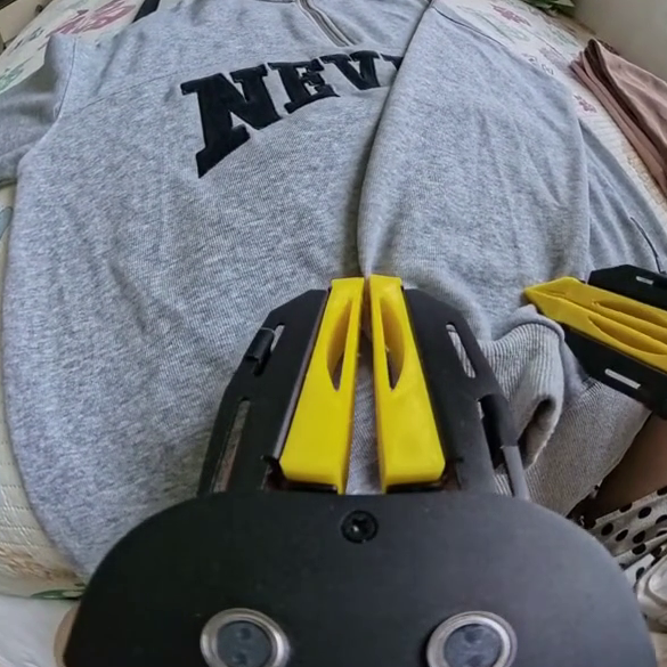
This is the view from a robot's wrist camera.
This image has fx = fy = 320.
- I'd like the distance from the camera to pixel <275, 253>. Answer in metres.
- The depth is 0.283 m.
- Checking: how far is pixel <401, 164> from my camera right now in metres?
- 0.307 m from the camera.
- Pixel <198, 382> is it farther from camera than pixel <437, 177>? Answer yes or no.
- no
